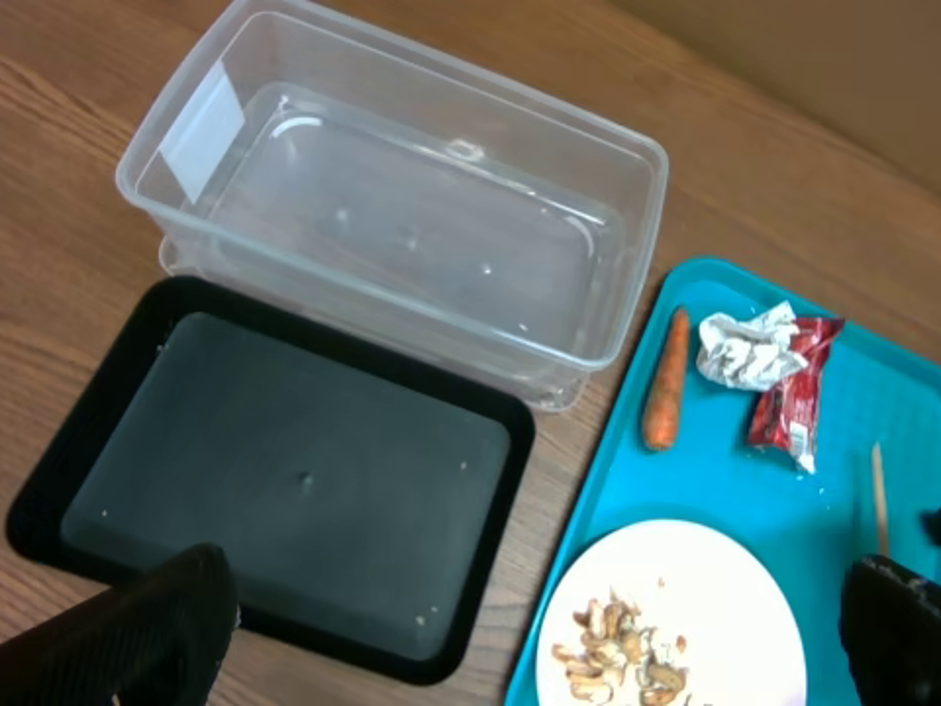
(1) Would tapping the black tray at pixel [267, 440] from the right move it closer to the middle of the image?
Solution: no
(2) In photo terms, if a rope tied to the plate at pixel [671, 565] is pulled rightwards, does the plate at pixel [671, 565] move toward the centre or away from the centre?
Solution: away from the centre
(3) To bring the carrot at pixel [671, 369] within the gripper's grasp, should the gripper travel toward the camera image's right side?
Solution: yes
